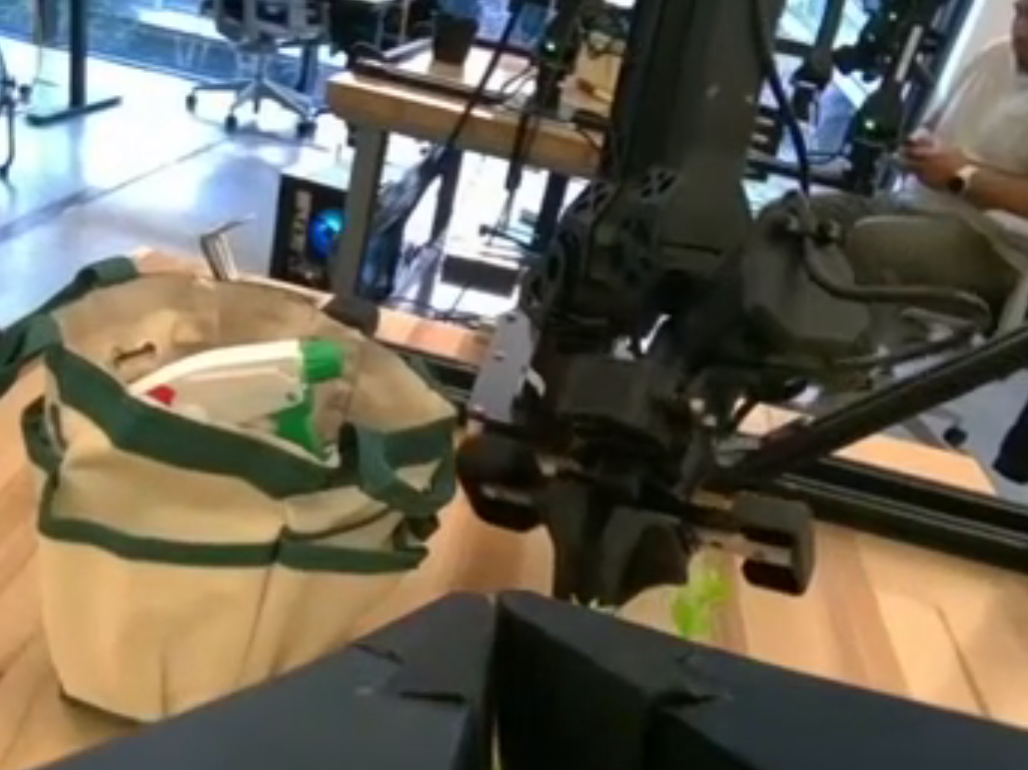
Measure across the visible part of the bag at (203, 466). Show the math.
Actual size ≈ 15.8 cm
Opposite edges: (37, 520), (434, 392)
Apparent size = √((434 - 37)² + (520 - 392)²) = 417 px
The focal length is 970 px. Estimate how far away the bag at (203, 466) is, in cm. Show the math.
Depth = focal length × actual size / apparent size = 970 × 15.8 / 417 = 36.8 cm
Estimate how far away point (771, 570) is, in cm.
46.8
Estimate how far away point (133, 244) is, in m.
3.417
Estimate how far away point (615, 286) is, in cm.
63.0
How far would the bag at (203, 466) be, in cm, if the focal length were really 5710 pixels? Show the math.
Depth = focal length × actual size / apparent size = 5710 × 15.8 / 417 = 216.4 cm
